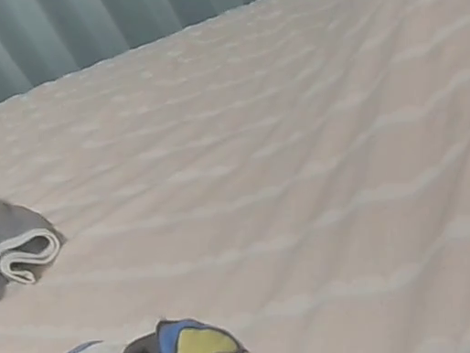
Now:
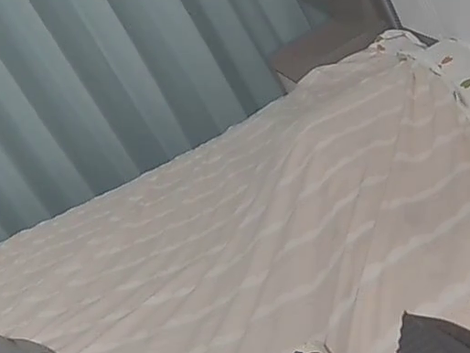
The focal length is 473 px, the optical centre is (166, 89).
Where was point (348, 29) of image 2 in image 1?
out of view
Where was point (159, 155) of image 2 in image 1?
[206, 9]
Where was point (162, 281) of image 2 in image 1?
[193, 153]
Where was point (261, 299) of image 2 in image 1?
[328, 197]
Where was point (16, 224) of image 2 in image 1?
[41, 75]
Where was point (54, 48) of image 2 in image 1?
out of view
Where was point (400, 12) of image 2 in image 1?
out of view
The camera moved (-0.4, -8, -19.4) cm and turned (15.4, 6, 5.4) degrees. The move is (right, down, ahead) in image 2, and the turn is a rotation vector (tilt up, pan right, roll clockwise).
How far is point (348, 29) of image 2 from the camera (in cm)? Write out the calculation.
Match in image 1: out of view, so can't triangulate
Estimated depth ≈ 138.7 cm
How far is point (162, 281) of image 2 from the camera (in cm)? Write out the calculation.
Match in image 1: (193, 153)
Lens distortion: too large to triangulate
Estimated depth ≈ 79.7 cm
